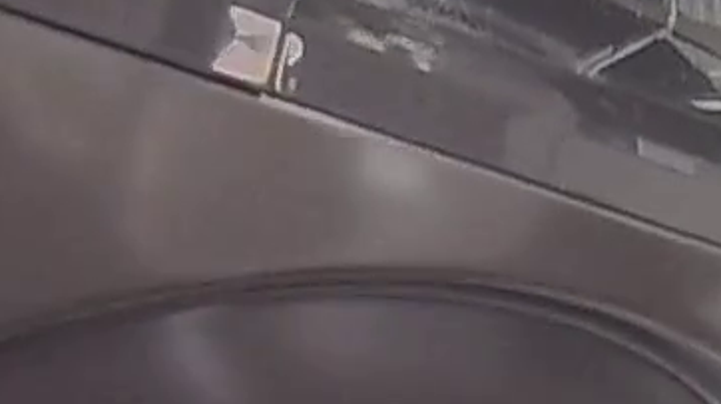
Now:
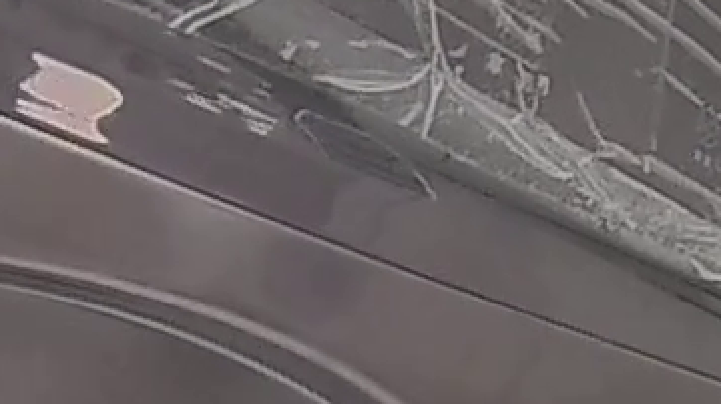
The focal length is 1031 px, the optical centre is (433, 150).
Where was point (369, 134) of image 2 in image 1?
[720, 147]
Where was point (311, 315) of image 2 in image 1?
[677, 304]
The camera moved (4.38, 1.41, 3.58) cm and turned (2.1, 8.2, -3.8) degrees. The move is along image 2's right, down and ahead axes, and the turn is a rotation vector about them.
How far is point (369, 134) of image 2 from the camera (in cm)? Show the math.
Match in image 1: (720, 147)
Lens distortion: small
Without the rotation = (720, 147) rotated by (-2.1, -8.2, 3.8) degrees = (565, 198)
Parallax in x = 565 - 369 = 196 px
Pixels from centre = 565 - 433 = 132 px
Depth = (focal length · move right - pixels from centre · move ahead) / parallax = (1031 · 4.38 - 132 · 3.58) / 196 = (4515.78 - 472.56) / 196 = 4043.22 / 196 = 20.6 cm
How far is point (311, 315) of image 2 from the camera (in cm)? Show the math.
Match in image 1: (677, 304)
Lens distortion: small
Without the rotation = (677, 304) rotated by (-2.1, -8.2, 3.8) degrees = (515, 350)
Parallax in x = 515 - 311 = 204 px
Pixels from centre = 515 - 433 = 82 px
Depth = (focal length · move right - pixels from centre · move ahead) / parallax = (1031 · 4.38 - 82 · 3.58) / 204 = (4515.78 - 293.56) / 204 = 4222.22 / 204 = 20.7 cm
